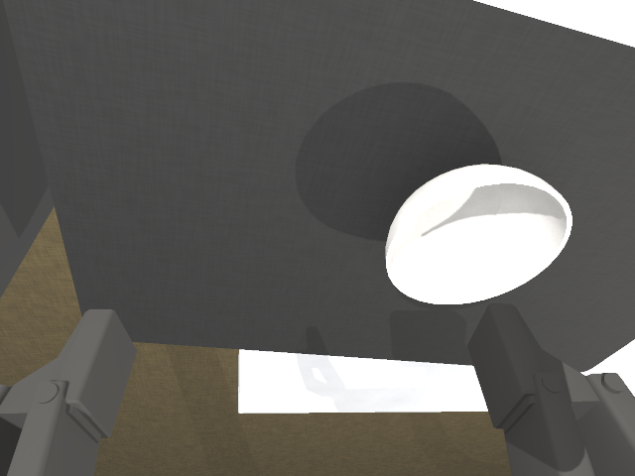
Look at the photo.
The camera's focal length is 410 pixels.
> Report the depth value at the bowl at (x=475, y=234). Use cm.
31.0cm
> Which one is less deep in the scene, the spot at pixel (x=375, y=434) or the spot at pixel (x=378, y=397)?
the spot at pixel (x=378, y=397)
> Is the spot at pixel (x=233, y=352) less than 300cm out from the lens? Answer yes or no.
yes
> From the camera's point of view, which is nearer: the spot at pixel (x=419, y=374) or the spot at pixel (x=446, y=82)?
the spot at pixel (x=446, y=82)
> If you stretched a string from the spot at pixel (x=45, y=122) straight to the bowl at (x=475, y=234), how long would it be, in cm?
29.0cm
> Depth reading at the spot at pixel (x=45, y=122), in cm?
23.1cm
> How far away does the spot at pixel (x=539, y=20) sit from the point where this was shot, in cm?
20.9cm
